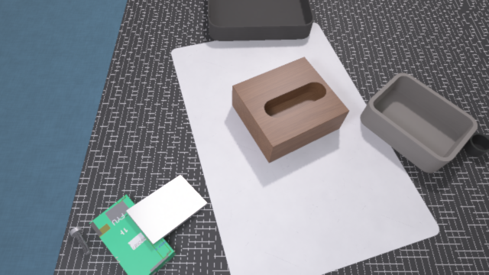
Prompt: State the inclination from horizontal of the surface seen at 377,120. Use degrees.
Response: About 89°

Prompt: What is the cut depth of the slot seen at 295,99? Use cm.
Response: About 2.7 centimeters

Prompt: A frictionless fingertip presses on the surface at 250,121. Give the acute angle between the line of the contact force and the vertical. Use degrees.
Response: About 90°

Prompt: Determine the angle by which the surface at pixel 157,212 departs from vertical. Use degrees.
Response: About 76°

